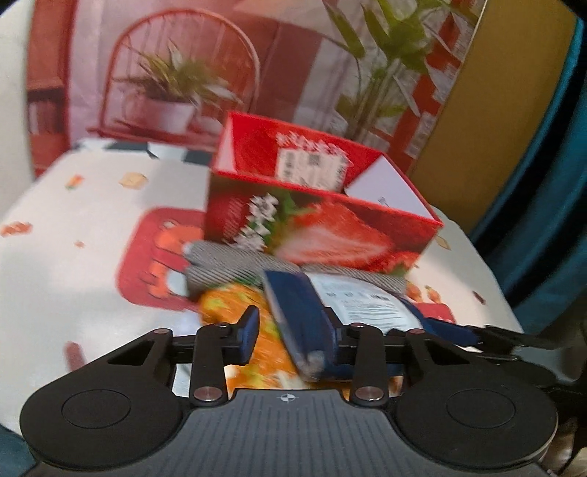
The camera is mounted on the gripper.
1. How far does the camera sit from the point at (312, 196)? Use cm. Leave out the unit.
29.0
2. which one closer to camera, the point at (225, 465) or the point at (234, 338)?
point at (225, 465)
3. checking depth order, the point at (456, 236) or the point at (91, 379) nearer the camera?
point at (91, 379)
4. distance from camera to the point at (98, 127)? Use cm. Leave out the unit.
58.7
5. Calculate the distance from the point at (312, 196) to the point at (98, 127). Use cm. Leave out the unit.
70.2
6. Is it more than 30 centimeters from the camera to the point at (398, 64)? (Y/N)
Y
